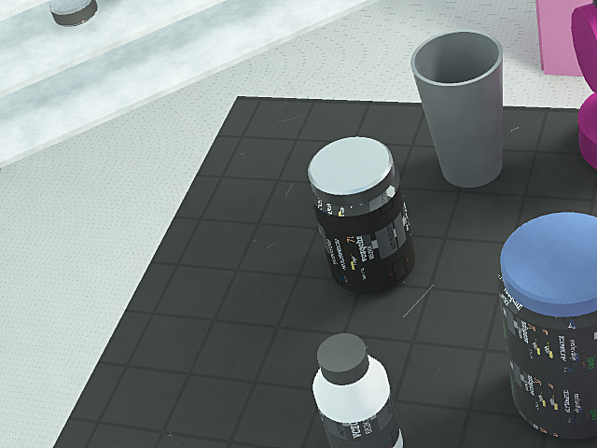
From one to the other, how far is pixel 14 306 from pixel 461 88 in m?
1.237

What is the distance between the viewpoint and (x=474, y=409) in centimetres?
78.9

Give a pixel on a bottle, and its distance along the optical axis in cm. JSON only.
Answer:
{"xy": [354, 396], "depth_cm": 72.0}

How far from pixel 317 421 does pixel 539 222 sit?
0.691 feet

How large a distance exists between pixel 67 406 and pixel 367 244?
3.363 feet

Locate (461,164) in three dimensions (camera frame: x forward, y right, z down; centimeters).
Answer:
(92.3, 12.6, -4.6)

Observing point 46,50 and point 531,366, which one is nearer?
point 531,366

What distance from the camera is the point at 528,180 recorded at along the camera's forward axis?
933mm

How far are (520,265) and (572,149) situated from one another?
0.283 m

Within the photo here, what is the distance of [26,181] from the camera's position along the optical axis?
2.159m

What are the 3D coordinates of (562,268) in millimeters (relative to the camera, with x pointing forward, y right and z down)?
(684, 151, 25)

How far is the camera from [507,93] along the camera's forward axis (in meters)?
2.057

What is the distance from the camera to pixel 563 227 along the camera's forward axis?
707 mm

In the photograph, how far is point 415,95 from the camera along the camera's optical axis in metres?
2.105

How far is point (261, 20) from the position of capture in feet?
7.727

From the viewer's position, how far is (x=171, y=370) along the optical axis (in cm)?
86.8

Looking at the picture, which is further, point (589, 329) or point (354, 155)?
point (354, 155)

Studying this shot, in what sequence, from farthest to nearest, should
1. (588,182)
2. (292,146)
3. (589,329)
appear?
(292,146), (588,182), (589,329)
